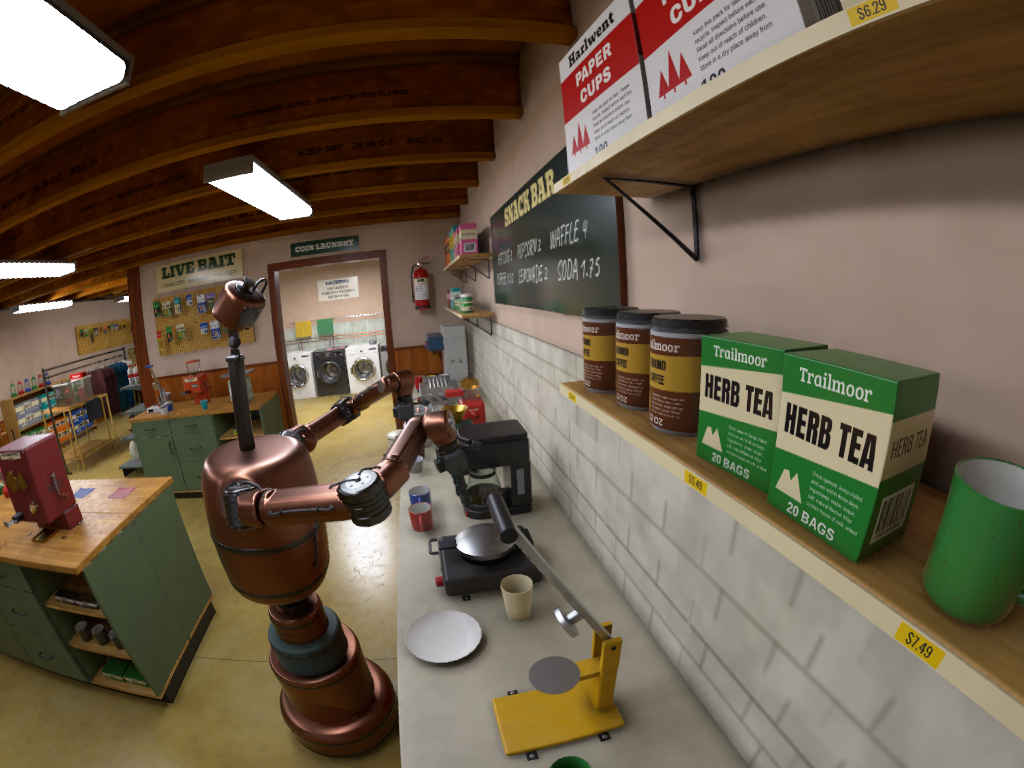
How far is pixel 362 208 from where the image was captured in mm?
3145

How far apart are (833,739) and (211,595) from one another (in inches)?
115.83

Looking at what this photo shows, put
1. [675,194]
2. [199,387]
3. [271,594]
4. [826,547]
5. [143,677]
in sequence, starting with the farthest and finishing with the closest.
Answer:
[199,387] > [143,677] > [271,594] > [675,194] > [826,547]

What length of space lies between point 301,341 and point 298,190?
19.103ft

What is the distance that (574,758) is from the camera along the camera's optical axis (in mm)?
527

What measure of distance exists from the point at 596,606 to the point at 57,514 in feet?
7.47

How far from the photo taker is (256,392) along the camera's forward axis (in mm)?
3902

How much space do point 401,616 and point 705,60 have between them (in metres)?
1.27

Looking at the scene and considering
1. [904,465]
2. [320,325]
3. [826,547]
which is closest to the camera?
[904,465]

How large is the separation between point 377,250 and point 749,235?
3.89m

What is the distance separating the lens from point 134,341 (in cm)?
344.4

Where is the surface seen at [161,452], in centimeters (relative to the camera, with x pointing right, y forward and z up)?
(-342.4, 322.4, -66.9)

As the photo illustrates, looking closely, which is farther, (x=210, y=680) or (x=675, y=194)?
(x=210, y=680)

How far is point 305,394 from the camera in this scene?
738.5 centimetres

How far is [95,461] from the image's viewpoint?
13.866 feet

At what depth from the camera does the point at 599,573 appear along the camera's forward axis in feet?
3.82

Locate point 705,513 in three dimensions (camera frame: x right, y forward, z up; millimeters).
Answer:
(343, 693, -230)

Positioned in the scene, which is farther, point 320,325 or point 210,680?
point 320,325

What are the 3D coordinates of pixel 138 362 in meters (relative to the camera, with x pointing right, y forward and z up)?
(-4.092, 3.499, 0.236)

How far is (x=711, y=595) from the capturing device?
66.8 centimetres

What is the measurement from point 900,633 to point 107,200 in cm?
332.4

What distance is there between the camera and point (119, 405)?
499.3 centimetres

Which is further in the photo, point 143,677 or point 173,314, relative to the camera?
point 173,314
